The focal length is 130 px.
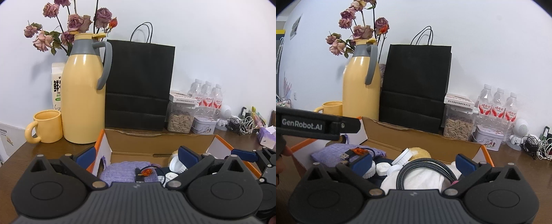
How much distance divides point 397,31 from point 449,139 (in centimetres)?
57.3

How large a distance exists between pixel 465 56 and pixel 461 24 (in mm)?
171

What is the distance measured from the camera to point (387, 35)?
534mm

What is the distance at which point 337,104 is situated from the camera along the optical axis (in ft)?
1.534

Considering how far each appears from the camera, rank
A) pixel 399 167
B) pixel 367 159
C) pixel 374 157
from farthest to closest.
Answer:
pixel 374 157
pixel 399 167
pixel 367 159

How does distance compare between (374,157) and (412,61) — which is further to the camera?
(412,61)

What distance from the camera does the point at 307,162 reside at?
6.59 inches

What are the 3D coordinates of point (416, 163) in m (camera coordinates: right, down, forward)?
(0.003, 0.059, 0.187)

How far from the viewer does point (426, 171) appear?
181 mm

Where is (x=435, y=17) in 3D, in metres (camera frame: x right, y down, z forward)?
(0.101, -0.501, 0.440)

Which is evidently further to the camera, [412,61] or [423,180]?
[412,61]

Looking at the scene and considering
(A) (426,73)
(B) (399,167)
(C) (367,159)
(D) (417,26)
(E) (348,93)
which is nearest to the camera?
(C) (367,159)

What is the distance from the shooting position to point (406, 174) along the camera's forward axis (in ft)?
0.546

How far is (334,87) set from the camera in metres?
0.744

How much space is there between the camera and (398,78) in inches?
18.81

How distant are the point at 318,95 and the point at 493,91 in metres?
1.196

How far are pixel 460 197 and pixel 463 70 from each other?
21.35 inches

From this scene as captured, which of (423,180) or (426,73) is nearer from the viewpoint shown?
(423,180)

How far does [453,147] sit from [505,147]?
12.87 inches

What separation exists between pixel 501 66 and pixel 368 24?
2.395 ft

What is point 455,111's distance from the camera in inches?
16.52

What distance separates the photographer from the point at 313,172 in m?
0.063

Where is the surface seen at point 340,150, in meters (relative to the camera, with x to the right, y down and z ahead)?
(-0.140, 0.051, 0.213)
